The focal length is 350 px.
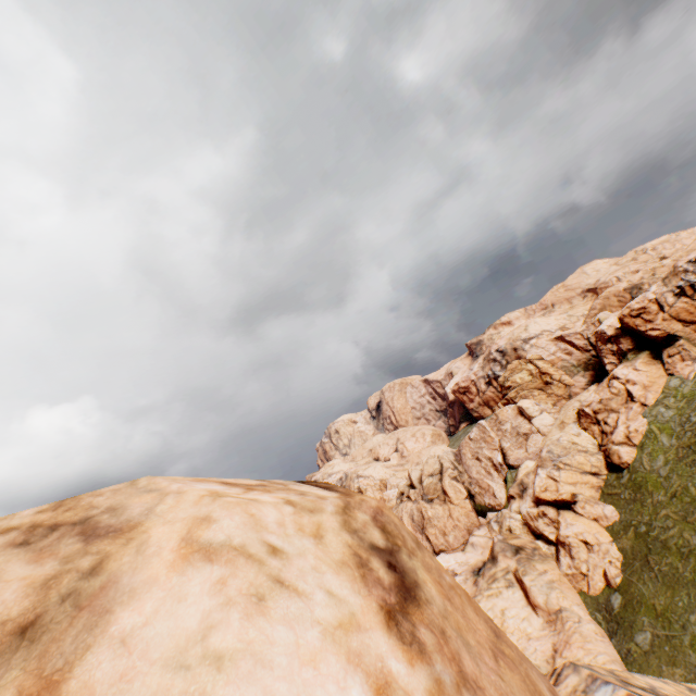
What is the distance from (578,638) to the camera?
65.4 feet

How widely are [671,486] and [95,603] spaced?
102 feet

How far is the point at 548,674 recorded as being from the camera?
5934 mm

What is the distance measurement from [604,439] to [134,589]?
119 ft

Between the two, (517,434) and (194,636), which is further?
(517,434)

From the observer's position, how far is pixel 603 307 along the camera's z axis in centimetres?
3719

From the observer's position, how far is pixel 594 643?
19.3 meters

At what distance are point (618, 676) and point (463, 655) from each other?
6.45 meters

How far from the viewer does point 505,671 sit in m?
1.79

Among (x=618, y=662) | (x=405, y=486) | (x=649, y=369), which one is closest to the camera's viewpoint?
(x=618, y=662)

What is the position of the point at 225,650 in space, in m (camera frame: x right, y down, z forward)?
(-0.44, 1.08, 1.24)

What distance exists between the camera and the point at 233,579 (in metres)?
1.50

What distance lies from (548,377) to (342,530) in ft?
144

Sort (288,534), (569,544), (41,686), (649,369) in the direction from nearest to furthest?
(41,686) < (288,534) < (569,544) < (649,369)

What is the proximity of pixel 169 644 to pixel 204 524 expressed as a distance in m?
0.55

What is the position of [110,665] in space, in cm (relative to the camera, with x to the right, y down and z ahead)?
(-81, 108, 119)

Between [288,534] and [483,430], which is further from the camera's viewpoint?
[483,430]

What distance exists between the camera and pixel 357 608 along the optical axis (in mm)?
1628

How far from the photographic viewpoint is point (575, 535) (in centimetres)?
2564

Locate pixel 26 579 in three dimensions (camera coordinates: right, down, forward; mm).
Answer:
(-1359, 977, 1472)

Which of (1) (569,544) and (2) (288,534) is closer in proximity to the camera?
(2) (288,534)

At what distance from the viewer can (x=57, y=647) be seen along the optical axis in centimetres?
123

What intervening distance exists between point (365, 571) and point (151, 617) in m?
1.04
